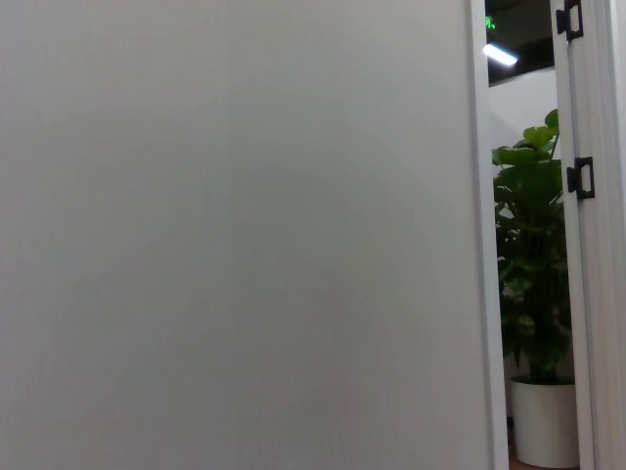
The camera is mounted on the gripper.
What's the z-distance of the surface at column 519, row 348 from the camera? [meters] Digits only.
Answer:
2.652
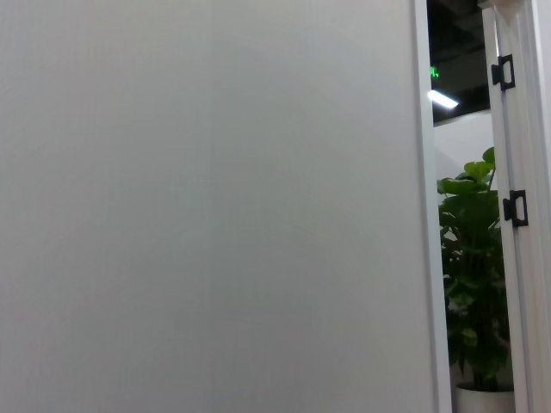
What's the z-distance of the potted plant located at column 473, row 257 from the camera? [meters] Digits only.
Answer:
2.513
